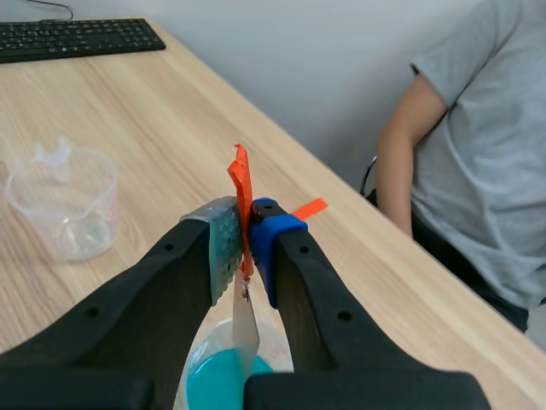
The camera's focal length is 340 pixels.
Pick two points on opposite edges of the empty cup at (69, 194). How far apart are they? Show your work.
Actual size ~ 11.4 cm
Edges: (40, 156), (110, 246)
Apparent size = sqrt((110 - 40)**2 + (246 - 156)**2) = 114 px
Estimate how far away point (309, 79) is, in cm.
88.9
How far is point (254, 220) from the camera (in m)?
0.118
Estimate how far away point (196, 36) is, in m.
0.814
